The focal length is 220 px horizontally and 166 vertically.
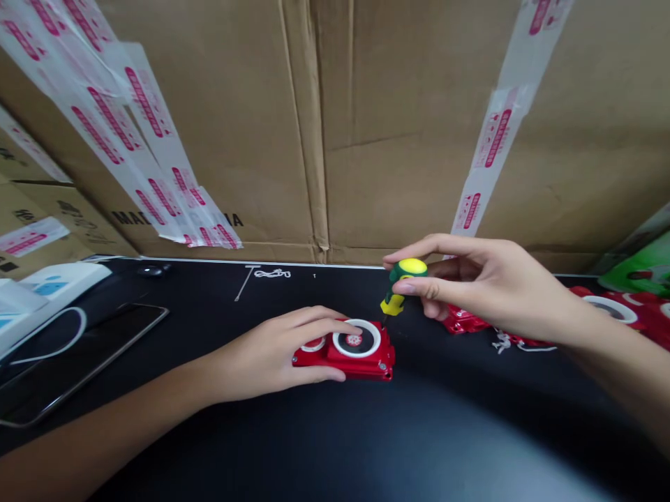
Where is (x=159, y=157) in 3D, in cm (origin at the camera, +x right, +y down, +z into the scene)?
(-24.6, -17.5, 32.7)

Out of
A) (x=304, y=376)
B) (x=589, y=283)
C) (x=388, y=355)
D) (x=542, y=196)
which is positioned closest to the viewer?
(x=304, y=376)

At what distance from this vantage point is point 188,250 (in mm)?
466

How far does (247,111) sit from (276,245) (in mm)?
271

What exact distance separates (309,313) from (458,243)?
18.2 cm

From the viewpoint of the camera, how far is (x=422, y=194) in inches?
13.26

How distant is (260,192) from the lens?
1.173 feet

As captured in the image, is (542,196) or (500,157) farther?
(542,196)

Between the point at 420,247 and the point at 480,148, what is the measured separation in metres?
0.244

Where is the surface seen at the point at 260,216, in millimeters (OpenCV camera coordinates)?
(-130, -79, 394)

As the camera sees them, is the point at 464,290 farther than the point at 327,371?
No

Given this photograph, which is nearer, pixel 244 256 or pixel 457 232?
pixel 457 232

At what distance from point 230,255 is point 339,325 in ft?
1.113

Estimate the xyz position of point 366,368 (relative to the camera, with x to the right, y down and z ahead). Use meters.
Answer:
(0.034, 0.169, 0.234)

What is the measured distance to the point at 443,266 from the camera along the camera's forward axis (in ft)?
0.620

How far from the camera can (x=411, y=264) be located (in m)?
0.172

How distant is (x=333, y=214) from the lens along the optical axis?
0.383m

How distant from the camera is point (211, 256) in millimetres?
474

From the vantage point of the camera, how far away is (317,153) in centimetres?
30.8

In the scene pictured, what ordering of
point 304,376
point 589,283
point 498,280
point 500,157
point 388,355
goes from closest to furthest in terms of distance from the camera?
point 498,280 → point 304,376 → point 388,355 → point 500,157 → point 589,283

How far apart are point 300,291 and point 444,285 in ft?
0.952

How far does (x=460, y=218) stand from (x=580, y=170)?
173 mm

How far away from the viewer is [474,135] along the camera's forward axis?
27.1 centimetres
